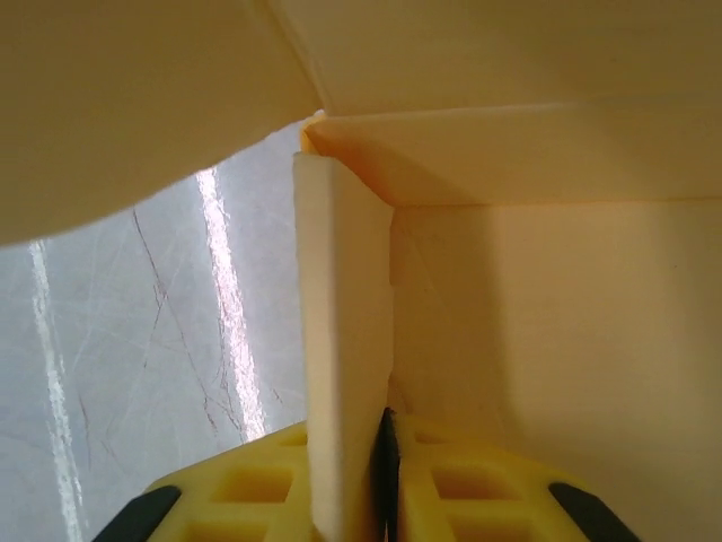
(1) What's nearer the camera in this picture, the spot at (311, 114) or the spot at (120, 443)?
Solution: the spot at (311, 114)
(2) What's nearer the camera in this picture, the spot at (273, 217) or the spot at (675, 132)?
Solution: the spot at (675, 132)
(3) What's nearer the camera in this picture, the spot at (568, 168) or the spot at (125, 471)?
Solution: the spot at (568, 168)
